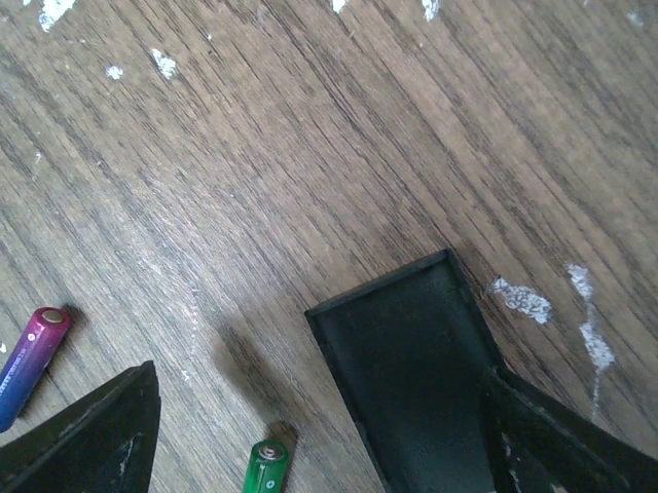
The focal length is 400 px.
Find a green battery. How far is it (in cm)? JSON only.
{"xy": [265, 467], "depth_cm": 10.5}
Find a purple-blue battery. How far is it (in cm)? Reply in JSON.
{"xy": [31, 365], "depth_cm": 12.0}
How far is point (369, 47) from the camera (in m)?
0.104
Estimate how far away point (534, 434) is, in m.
0.070
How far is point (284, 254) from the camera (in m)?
0.111
